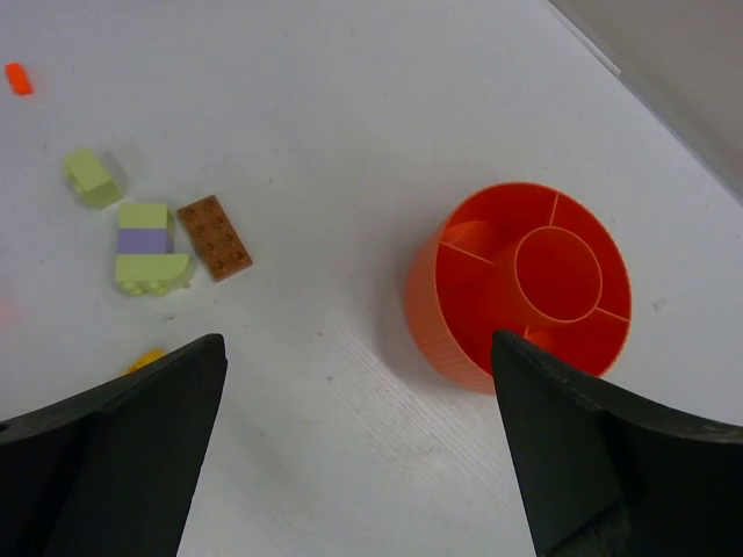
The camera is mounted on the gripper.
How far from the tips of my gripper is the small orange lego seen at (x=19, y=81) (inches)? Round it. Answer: 15 inches
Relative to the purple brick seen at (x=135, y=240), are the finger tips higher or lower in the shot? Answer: Lower
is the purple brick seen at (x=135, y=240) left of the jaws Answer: Yes
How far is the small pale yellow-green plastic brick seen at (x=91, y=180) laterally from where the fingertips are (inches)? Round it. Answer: Left 8 inches
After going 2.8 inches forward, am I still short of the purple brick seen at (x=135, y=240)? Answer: Yes
